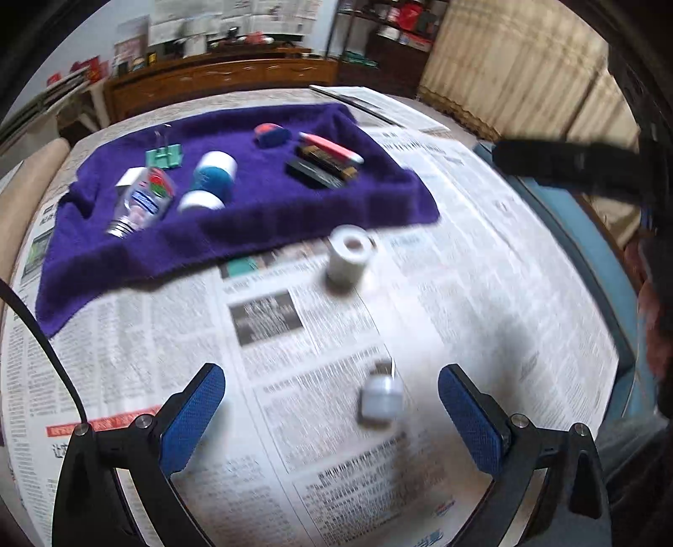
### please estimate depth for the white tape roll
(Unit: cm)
17.2

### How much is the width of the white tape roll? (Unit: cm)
2.7

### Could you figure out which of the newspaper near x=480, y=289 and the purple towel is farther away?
newspaper

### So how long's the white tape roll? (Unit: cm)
4.1

